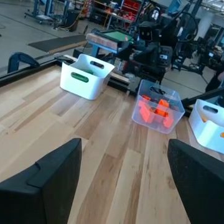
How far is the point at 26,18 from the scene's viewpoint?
505.0cm

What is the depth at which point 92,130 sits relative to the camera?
489mm

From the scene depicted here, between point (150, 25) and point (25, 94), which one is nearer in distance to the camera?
point (25, 94)

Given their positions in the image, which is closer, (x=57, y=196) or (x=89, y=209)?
(x=57, y=196)

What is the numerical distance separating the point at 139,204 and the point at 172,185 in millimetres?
103

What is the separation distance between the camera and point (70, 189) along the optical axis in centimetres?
8.1

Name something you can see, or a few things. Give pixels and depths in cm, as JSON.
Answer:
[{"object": "bins", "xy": [158, 111], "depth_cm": 56.5}]

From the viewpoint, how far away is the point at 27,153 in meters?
0.359

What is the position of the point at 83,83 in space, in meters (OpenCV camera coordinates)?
(-0.085, -0.085, 0.607)

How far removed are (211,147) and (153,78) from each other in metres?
0.314

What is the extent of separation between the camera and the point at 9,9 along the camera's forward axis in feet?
17.265

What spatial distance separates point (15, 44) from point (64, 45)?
1005 mm

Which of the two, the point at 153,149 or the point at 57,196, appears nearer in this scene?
the point at 57,196

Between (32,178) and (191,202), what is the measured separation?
6.5 centimetres

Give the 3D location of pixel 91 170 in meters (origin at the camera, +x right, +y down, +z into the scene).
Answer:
(-0.038, 0.110, 0.374)

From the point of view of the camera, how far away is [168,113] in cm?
56.2

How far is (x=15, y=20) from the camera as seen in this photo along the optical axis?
4605mm

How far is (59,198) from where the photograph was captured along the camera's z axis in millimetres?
69
